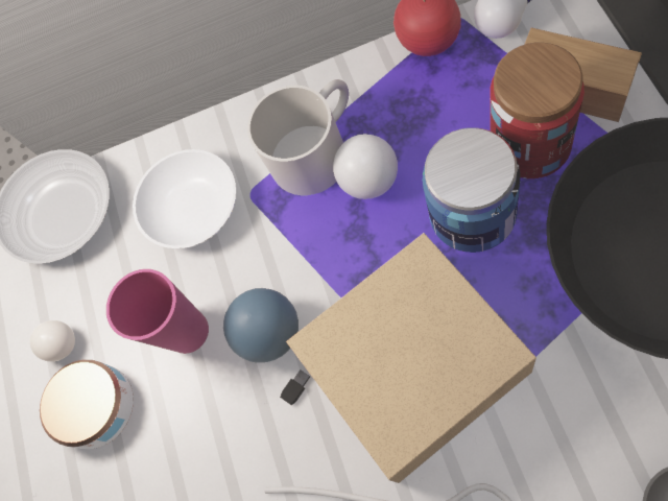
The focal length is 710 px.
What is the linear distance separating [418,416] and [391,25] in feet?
2.595

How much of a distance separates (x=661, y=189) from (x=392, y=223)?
0.271 meters

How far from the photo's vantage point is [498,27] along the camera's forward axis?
75.5 centimetres

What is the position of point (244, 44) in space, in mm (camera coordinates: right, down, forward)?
(-140, -324, 1119)

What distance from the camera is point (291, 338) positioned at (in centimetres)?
64.3

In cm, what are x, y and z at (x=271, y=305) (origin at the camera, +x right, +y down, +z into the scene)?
(-5.8, 5.1, 66.5)

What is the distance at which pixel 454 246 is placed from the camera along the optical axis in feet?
2.307

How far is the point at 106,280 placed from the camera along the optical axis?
786mm

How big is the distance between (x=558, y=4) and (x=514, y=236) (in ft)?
0.942

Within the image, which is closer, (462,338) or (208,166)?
(462,338)

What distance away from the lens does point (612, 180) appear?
2.302 ft

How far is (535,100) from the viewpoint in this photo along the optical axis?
61.4cm

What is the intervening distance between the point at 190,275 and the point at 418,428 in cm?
31.0

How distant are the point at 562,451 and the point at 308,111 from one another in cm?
42.8

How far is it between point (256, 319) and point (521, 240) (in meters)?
0.275

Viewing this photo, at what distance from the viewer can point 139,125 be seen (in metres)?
1.214

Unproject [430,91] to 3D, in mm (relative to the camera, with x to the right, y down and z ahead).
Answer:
(108, -178, 784)

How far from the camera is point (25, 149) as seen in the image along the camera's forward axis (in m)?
1.858

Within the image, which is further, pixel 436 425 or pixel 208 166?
pixel 208 166

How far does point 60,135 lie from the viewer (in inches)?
46.12
